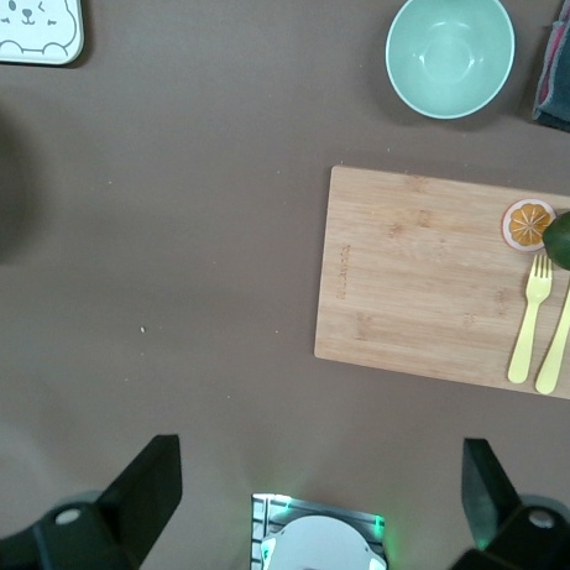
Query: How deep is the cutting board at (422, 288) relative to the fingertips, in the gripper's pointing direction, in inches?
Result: 15.6
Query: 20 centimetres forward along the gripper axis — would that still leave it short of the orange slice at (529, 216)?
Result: Yes
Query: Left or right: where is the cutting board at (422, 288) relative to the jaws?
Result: right
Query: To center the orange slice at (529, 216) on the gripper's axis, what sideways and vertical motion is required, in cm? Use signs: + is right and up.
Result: (19.9, 8.1)
